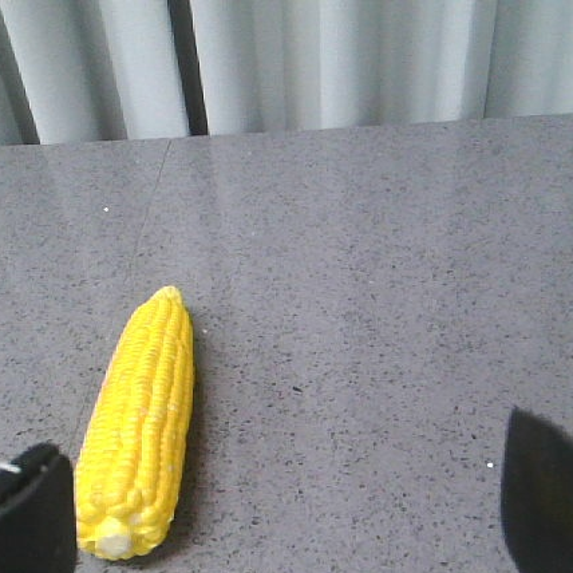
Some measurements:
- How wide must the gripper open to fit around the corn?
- My estimate is 4.6 cm.
